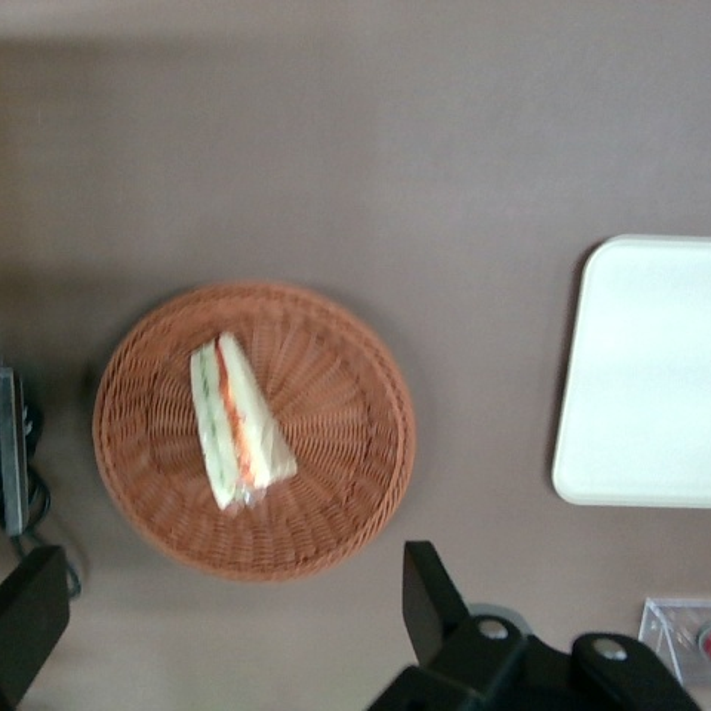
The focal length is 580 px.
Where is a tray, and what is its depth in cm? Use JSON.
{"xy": [677, 371], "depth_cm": 55.2}
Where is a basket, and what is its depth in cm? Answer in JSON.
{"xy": [336, 400], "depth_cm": 55.2}
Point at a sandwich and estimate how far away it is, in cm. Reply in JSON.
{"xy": [236, 422], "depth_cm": 47.5}
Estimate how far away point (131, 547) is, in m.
0.62
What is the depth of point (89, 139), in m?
0.51
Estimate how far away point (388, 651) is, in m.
0.65
